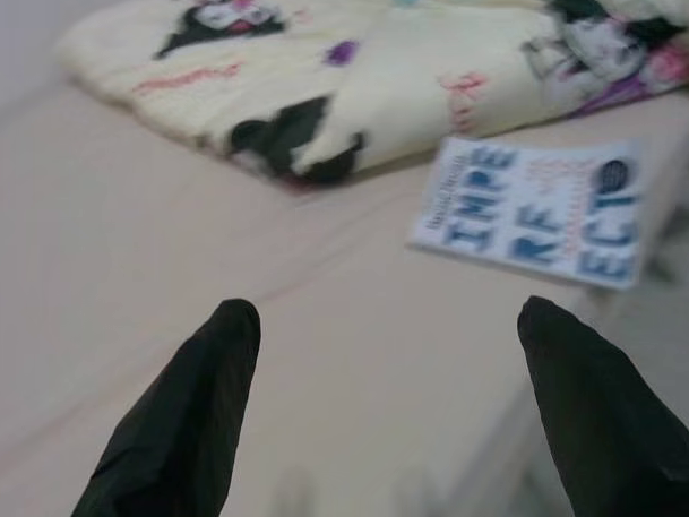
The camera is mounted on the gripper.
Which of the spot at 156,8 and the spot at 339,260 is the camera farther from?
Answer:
the spot at 156,8
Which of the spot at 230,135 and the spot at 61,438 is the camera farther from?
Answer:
the spot at 230,135
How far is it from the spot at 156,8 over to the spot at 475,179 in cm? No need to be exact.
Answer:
61 cm
